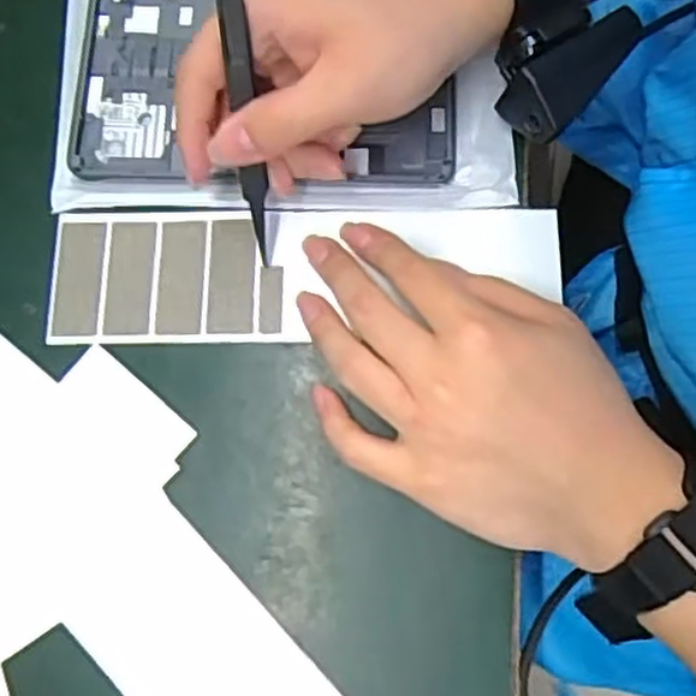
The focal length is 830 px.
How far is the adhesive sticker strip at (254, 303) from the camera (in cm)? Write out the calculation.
Edge pixels: (50, 280), (560, 273)
Real span ≈ 21.9 cm
Apparent span = √((560 - 50)² + (280 - 273)²) = 510 px
Depth = focal length · real span / apparent span = 830 · 21.9 / 510 = 35.6 cm
